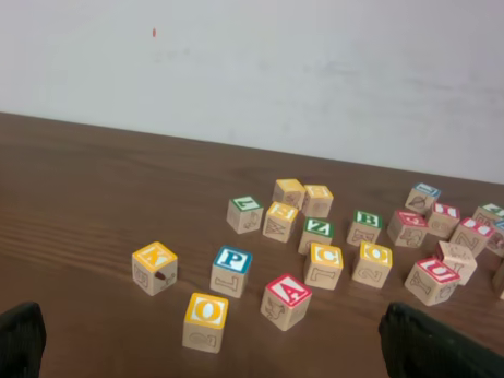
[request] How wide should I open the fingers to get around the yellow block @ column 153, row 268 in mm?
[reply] 46 mm
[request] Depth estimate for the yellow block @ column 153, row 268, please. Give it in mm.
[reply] 303 mm
